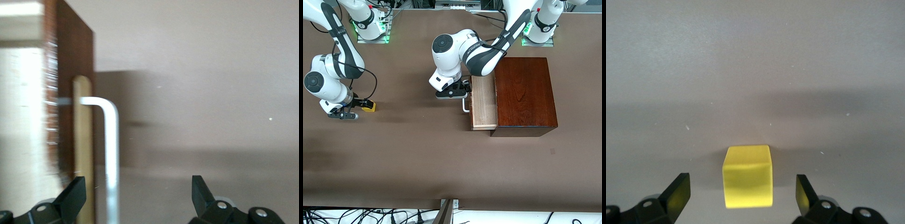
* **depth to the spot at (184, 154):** 308 mm
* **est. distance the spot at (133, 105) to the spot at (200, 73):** 125 mm
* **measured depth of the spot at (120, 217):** 328 mm
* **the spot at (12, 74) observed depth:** 258 mm
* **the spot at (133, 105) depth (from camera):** 318 mm
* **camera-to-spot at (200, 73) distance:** 301 mm
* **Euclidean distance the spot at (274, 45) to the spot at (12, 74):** 400 mm
